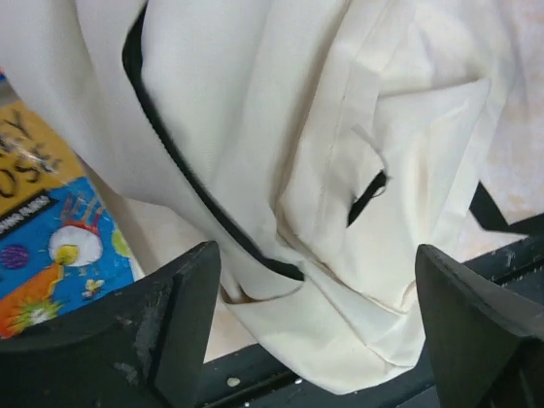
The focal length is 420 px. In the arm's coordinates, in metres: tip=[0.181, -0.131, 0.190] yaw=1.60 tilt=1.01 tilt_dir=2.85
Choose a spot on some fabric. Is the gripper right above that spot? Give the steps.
Fabric: at (329, 72)
Where the gripper would land: (210, 241)
Error right in the picture ≈ 0.054 m
Error up in the picture ≈ 0.105 m
Picture right, in the arm's axes = (cos(yaw), sin(yaw)) = (cos(1.60), sin(1.60)) = (-0.029, 1.000)
Picture up, in the arm's axes = (-sin(yaw), cos(yaw)) = (-1.000, -0.029)
Move = error right · picture right + error up · picture up = 0.054 · (-0.029, 1.000) + 0.105 · (-1.000, -0.029) = (-0.107, 0.051) m
New position = tip + move = (0.181, -0.131) + (-0.107, 0.051) = (0.074, -0.080) m
Distance to move = √((-0.107)² + 0.051²) = 0.119 m
Lined up (within 0.02 m)? 0.119 ≥ 0.02, so no
